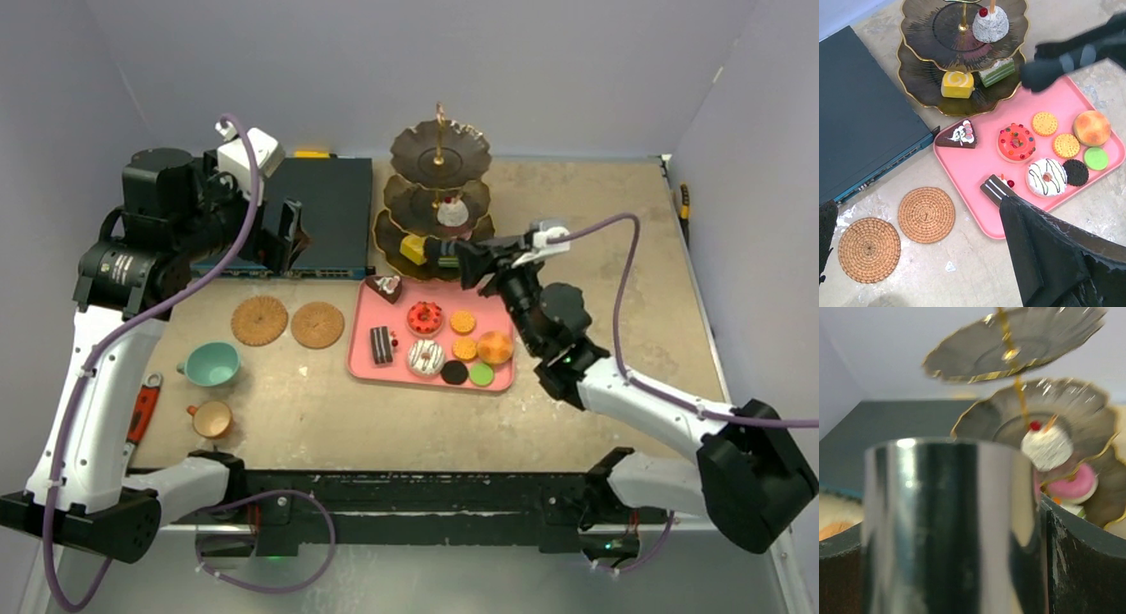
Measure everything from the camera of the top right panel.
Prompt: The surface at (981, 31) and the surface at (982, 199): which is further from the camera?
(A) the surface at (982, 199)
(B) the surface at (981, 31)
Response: (A) the surface at (982, 199)

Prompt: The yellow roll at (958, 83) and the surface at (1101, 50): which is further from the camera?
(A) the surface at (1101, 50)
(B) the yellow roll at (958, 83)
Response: (B) the yellow roll at (958, 83)

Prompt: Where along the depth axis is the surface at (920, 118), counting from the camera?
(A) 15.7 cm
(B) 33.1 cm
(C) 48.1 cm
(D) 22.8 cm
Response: (C) 48.1 cm

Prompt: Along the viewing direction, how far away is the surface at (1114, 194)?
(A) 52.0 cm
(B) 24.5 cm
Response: (A) 52.0 cm

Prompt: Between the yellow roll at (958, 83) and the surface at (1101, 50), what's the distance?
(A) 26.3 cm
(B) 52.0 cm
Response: (A) 26.3 cm

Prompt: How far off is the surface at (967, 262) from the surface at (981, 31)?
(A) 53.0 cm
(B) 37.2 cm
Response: (B) 37.2 cm

